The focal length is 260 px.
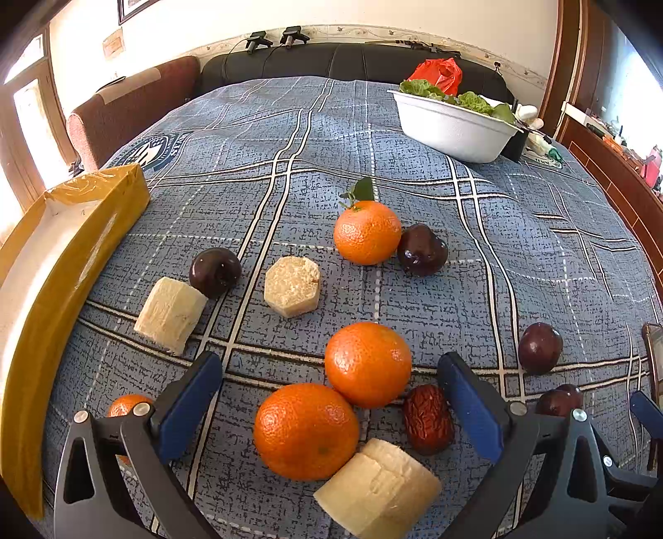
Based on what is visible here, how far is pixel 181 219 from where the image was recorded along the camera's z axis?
0.574ft

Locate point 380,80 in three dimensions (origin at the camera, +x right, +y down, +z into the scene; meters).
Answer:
(0.257, -1.019, 0.997)

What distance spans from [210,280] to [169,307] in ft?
0.09

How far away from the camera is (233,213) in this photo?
17.7 cm

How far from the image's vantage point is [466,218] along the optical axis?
0.579 feet

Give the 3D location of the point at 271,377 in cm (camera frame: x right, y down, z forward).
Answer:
(-2.7, 4.5, 11.0)

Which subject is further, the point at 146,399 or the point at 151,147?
the point at 151,147

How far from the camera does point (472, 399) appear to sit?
73 millimetres

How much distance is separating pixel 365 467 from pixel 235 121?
0.40 metres

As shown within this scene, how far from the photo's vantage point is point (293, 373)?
0.363 feet

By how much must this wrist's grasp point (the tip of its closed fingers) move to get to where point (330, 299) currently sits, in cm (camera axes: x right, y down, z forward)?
(0.0, -2.4, 0.4)

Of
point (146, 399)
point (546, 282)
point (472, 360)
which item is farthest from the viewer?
point (546, 282)

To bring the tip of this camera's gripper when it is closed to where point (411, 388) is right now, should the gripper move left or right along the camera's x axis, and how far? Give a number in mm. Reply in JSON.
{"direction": "right", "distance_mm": 37}

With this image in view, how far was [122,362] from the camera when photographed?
0.11 m

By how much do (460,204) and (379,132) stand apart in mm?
110

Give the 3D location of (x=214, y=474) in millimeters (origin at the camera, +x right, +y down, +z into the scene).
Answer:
(-51, 86, 79)

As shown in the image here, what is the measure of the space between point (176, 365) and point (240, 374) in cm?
3.7

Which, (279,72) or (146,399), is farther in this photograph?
(279,72)

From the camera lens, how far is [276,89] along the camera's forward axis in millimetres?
409

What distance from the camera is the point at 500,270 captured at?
0.461 feet

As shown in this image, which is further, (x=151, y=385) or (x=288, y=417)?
(x=151, y=385)

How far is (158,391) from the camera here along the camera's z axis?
0.10m

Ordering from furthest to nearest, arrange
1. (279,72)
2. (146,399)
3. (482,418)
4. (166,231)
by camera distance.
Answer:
1. (279,72)
2. (166,231)
3. (146,399)
4. (482,418)

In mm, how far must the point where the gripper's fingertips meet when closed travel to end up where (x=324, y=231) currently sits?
72

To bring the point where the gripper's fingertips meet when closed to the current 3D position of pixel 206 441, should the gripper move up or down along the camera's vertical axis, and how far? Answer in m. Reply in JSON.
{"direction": "down", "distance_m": 0.039}

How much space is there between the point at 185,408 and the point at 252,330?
57mm

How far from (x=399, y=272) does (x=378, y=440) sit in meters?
0.10
